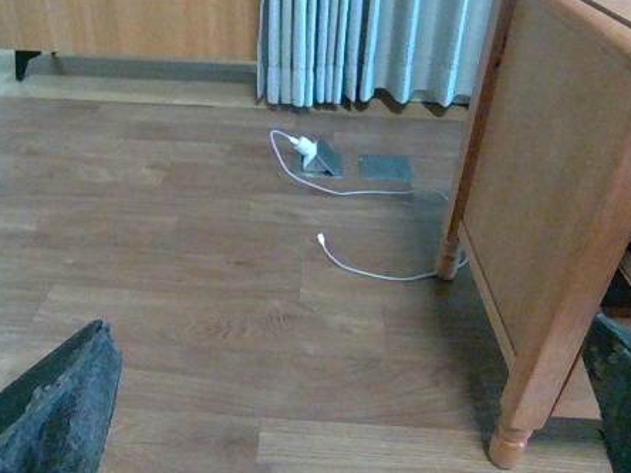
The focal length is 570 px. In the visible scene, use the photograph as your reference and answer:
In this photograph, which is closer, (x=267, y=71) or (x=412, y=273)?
(x=412, y=273)

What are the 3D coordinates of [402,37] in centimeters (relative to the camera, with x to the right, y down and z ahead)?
(23.8, -54.5, 155.7)

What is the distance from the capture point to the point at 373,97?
5.661 ft

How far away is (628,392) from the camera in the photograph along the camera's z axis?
89mm

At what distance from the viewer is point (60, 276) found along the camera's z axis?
958 millimetres

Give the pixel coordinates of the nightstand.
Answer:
[573,166]

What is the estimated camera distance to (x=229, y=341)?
33.86 inches

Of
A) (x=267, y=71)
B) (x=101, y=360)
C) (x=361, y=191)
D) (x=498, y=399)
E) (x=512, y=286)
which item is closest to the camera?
(x=101, y=360)

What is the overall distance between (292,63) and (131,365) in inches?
39.65

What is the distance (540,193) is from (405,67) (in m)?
1.100

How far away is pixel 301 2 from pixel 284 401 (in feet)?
3.425

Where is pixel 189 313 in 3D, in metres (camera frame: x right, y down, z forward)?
(-0.203, 0.123, 0.905)

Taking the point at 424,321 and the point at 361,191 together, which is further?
the point at 361,191

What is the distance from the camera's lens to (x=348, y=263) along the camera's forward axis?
3.425ft

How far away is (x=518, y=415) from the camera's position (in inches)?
24.94

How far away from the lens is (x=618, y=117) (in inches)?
17.23

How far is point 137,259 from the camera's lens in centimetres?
100.8

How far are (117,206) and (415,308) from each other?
630 millimetres
